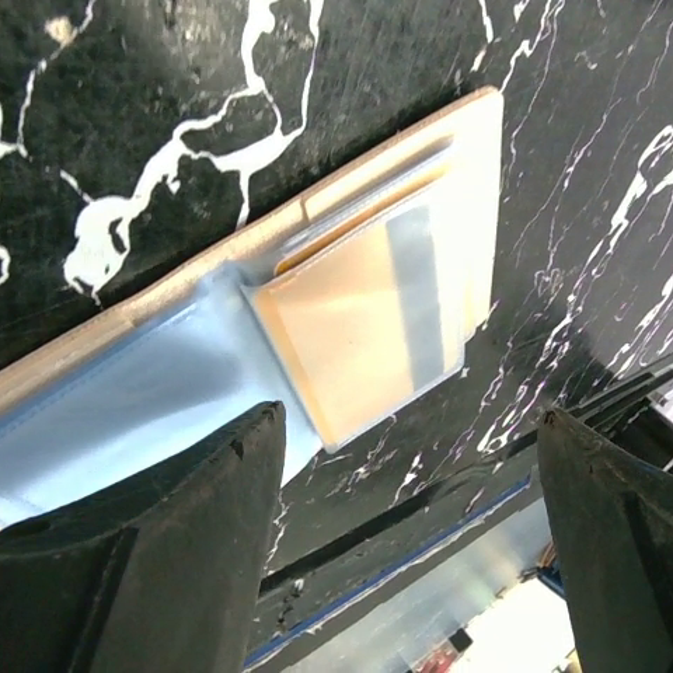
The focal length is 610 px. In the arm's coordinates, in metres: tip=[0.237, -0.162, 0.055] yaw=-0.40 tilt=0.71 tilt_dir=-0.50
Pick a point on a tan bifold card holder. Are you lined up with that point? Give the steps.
Tan bifold card holder: at (318, 314)
Spot straight below the gripper: (341, 344)
Offset right in the picture ≈ -0.005 m
Offset up in the picture ≈ 0.016 m
Picture right, in the arm's axes = (cos(yaw), sin(yaw)) = (cos(-0.40), sin(-0.40)) = (0.921, -0.389)
Picture up, in the arm's axes = (-sin(yaw), cos(yaw)) = (0.389, 0.921)
Move = offset right * picture right + offset up * picture up = -0.005 * (0.921, -0.389) + 0.016 * (0.389, 0.921) = (0.002, 0.017) m
New position = tip + move = (0.237, -0.162) + (0.002, 0.017) = (0.239, -0.145) m
Length of the move = sqrt(0.002^2 + 0.017^2) = 0.017 m
Lined up (within 0.02 m)? 0.017 < 0.02, so yes
